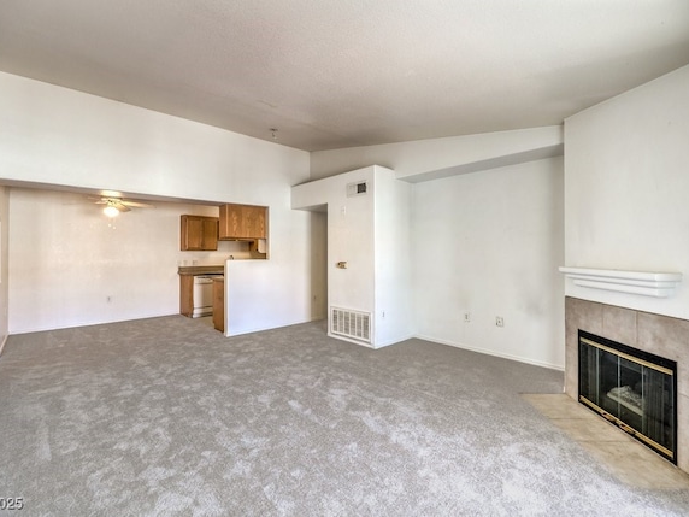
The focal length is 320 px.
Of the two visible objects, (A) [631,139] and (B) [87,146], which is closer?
(A) [631,139]

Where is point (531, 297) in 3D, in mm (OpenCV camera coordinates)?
(2179, 450, 3787)

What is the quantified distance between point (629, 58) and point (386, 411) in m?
2.95

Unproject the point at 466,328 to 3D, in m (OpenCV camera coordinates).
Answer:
(1.64, 0.94, 4.35)

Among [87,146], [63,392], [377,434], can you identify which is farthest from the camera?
[87,146]

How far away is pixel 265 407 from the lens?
2.67 m

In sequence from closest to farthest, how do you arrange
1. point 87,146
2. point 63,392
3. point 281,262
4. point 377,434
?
1. point 377,434
2. point 63,392
3. point 87,146
4. point 281,262

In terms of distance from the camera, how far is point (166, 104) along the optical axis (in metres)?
3.82

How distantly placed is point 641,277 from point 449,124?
7.51 feet

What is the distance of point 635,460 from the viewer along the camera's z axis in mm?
2070

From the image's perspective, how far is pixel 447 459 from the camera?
2016 mm

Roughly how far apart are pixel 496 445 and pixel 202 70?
3.76 m

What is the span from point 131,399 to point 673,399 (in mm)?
4033

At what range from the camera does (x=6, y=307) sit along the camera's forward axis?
477 centimetres

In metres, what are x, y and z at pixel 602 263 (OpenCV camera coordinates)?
(2.09, 0.04, 2.64)

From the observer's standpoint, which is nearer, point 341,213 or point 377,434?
point 377,434

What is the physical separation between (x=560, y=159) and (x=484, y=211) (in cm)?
95

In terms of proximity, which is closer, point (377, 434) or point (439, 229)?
point (377, 434)

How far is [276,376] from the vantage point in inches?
132

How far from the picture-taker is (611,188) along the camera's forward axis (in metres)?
2.56

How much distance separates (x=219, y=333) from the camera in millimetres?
5106

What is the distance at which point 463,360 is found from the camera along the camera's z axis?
3.85m

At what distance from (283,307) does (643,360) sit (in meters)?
4.56
